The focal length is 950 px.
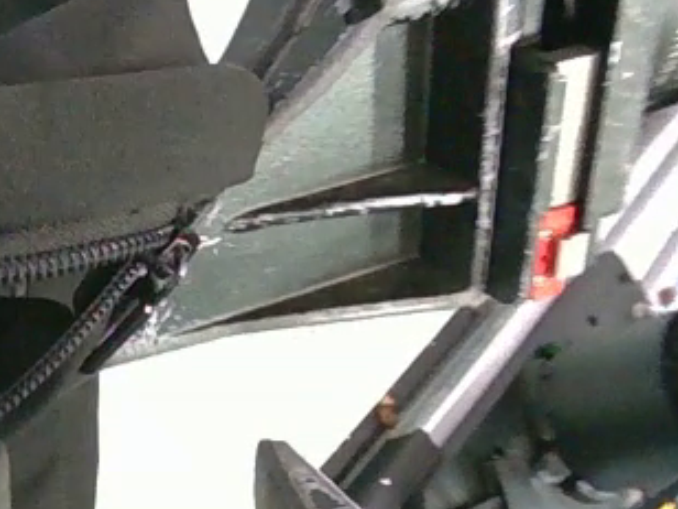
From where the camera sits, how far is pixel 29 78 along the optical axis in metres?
0.159

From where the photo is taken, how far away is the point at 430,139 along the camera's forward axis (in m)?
0.199

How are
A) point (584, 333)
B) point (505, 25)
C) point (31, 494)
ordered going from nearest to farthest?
point (505, 25) < point (31, 494) < point (584, 333)

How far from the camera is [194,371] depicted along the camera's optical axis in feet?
1.033

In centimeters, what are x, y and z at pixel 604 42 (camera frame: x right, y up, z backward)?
(4.5, 3.7, -18.5)

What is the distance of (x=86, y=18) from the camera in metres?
0.164

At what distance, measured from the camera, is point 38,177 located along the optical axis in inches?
5.61

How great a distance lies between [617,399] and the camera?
0.375 m

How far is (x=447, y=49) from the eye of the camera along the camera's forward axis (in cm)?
18.9

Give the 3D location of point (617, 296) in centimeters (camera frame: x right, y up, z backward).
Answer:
(12.5, -2.1, -47.4)

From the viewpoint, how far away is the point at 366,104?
7.36 inches

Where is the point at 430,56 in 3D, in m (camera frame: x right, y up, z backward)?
(0.016, 0.037, -0.191)

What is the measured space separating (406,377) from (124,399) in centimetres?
13.3

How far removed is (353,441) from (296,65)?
203 millimetres

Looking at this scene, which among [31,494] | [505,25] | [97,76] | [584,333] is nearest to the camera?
[97,76]

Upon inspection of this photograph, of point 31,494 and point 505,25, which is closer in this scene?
point 505,25

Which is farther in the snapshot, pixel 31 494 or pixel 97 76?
pixel 31 494

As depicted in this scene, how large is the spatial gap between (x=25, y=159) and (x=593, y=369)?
0.959 feet

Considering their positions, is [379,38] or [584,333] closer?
[379,38]

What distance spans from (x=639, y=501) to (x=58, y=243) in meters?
0.308

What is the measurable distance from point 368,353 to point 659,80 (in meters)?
0.187

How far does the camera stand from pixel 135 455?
0.288m

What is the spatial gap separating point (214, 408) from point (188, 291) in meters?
0.140
